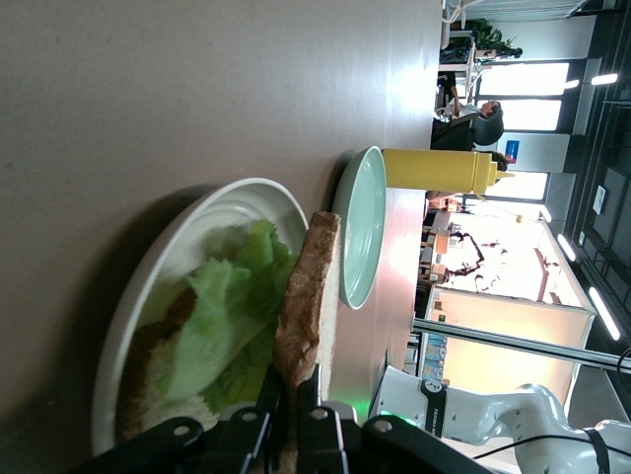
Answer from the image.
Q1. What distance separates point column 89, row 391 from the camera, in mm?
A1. about 157 mm

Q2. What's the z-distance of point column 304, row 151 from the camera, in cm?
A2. about 33.4 cm

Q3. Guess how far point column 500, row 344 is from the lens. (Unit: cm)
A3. about 147.5 cm

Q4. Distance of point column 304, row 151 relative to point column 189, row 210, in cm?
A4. about 18.4 cm

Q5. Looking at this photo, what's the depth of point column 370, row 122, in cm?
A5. about 54.1 cm

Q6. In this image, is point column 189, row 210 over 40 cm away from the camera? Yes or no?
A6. no

